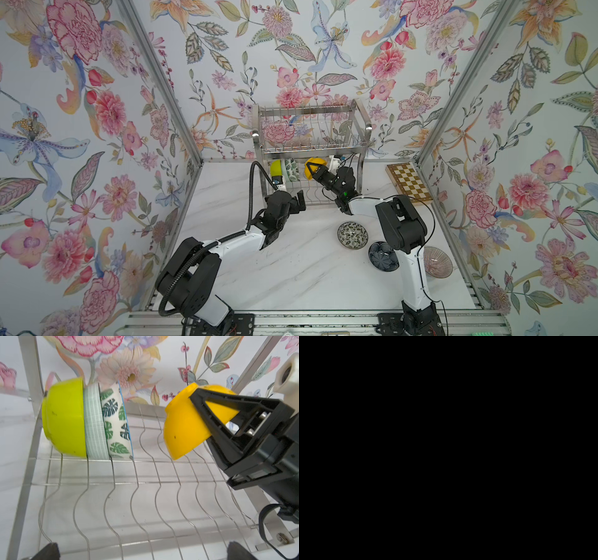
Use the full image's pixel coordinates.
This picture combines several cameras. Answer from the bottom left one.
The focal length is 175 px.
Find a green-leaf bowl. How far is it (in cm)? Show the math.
Pixel: (117, 422)
Edges: (104, 424), (127, 420)
Size in pixels = √((127 − 104)² + (424 − 420)²) = 23 px
Physical size ≈ 3.2 cm
Distance from the camera = focal length × physical size / size in pixels = 175 × 3.2 / 23 = 24.3 cm
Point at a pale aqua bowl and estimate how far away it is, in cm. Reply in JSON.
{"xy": [95, 422], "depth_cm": 22.4}
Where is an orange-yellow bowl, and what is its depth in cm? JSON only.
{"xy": [185, 424], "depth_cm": 19.7}
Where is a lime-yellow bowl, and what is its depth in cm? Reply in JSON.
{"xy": [64, 419], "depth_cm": 21.5}
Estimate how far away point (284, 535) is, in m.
0.269
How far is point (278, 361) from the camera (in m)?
0.451
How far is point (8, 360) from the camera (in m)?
0.368
